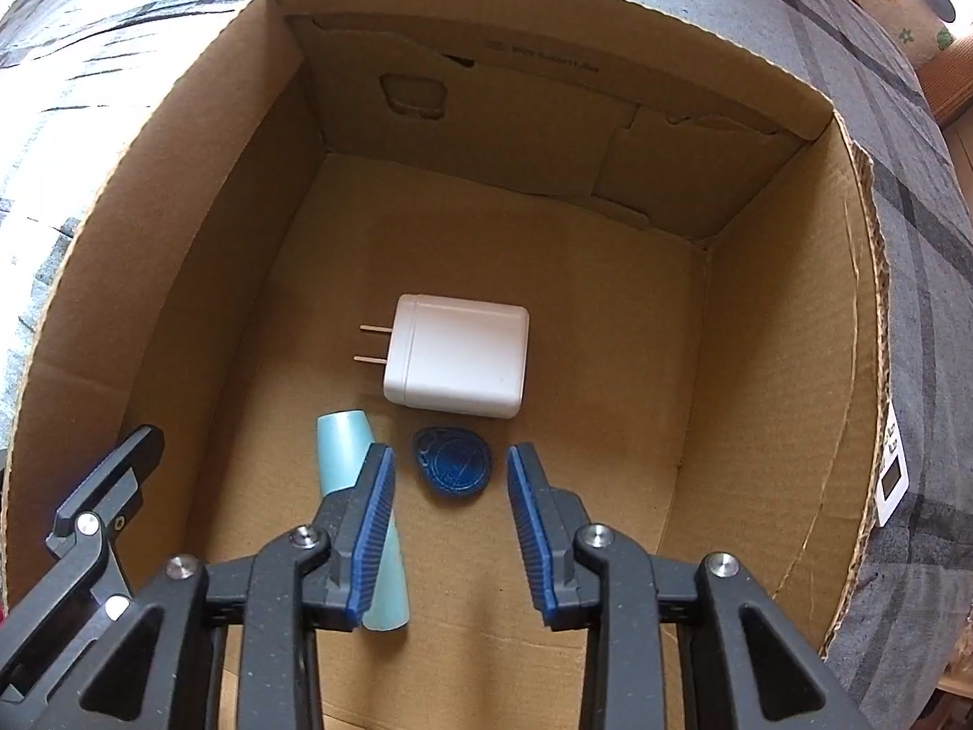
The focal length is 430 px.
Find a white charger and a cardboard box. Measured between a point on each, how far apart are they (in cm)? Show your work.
White charger: at (454, 354), depth ≈ 15.3 cm
Cardboard box: at (381, 132), depth ≈ 18.7 cm
Difference in the image plane ≈ 11.2 cm
Depth difference = 18.7 - 15.3 = 3.4 cm
Distance = √(difference in the image plane² + depth difference²) = √(11.2² + 3.4²) = 11.7 cm
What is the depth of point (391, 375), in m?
0.152
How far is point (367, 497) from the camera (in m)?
0.094
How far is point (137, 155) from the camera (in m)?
0.091
